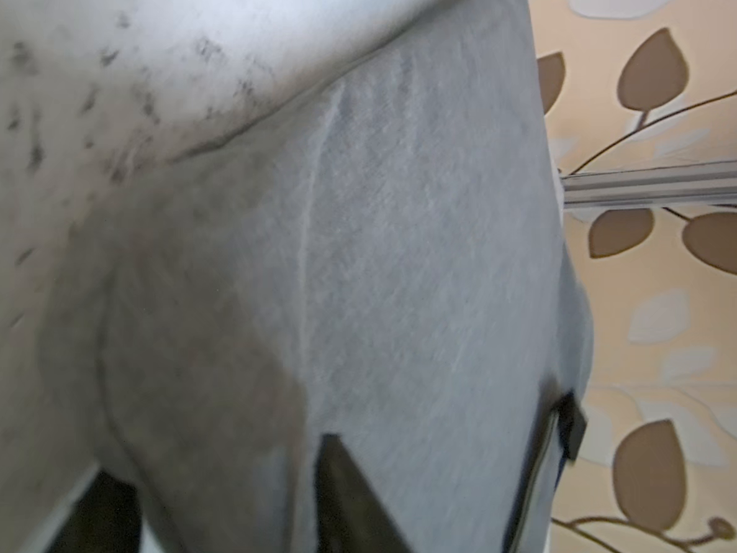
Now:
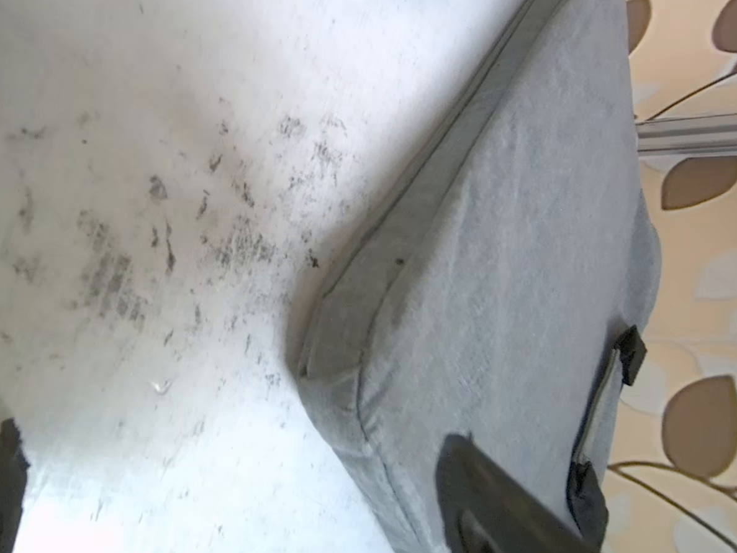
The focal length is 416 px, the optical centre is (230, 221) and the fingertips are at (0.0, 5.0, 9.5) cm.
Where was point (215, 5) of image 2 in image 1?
out of view
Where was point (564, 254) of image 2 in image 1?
[479, 263]
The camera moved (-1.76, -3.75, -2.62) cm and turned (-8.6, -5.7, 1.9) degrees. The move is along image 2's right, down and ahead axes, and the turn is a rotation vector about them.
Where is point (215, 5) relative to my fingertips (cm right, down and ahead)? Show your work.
In image 1: out of view, so can't triangulate
Estimated depth ≈ 12.5 cm
Right of the camera ≈ -0.5 cm
Down from the camera ≈ -6.1 cm
Offset = (right, down, depth) − fingertips = (-0.5, -6.1, 12.5) − (0.0, 5.0, 9.5) = (-0.5, -11.1, 3.0) cm
Is that point where the fingertips would close? no
